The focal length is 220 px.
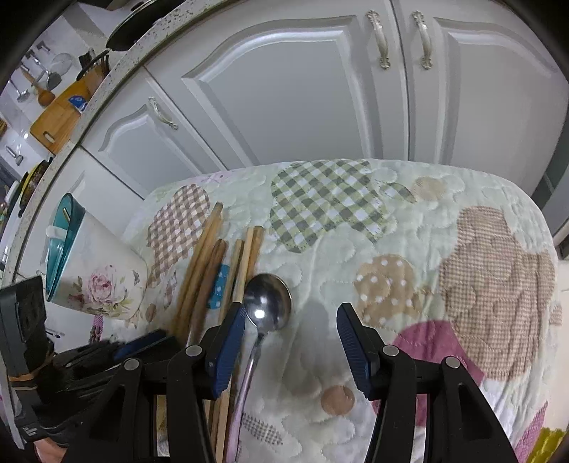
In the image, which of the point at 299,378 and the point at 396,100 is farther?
the point at 396,100

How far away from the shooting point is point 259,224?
19.7 centimetres

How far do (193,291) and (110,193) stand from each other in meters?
0.727

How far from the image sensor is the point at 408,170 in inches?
6.38

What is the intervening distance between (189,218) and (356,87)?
0.337m

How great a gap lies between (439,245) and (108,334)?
403 mm

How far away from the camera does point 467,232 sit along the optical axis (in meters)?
0.122

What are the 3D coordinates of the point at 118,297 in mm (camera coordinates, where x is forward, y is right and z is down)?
(190, -189, 50)

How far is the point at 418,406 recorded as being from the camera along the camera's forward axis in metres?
0.092

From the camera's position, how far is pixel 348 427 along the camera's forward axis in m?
0.102

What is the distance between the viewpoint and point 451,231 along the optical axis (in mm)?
128

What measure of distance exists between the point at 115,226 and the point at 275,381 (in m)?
0.804

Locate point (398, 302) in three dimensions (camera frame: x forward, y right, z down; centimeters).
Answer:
(12.7, 7.3, 3.2)

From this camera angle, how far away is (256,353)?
0.483 feet

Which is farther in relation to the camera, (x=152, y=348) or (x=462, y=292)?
(x=152, y=348)

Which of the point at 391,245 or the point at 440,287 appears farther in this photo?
the point at 391,245

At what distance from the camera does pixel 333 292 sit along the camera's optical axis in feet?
0.484

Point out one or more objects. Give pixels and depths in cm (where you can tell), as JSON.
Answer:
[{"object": "quilted bench", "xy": [444, 221], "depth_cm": 13.3}, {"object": "holder cup", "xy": [95, 274]}, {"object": "spoon", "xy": [267, 303], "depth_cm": 14.3}]
